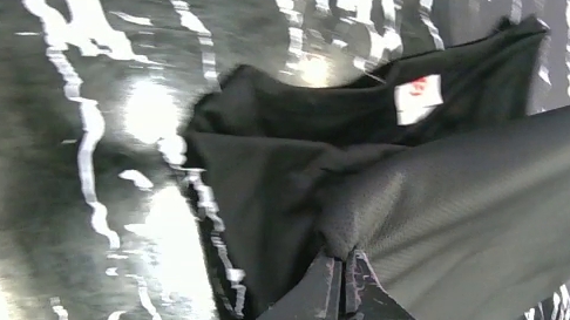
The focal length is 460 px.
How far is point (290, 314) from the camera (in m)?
0.090
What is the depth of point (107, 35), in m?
0.171
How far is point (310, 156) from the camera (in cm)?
22.5
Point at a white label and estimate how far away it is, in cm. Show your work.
Location: (415, 97)
Opposite edges: (416, 79), (421, 119)
Size in the image = sqrt((421 - 416)^2 + (119 - 79)^2) = 40 px
Physical size ≈ 2.3 cm
Distance = focal length * physical size / size in the image = 460 * 2.3 / 40 = 26.4 cm
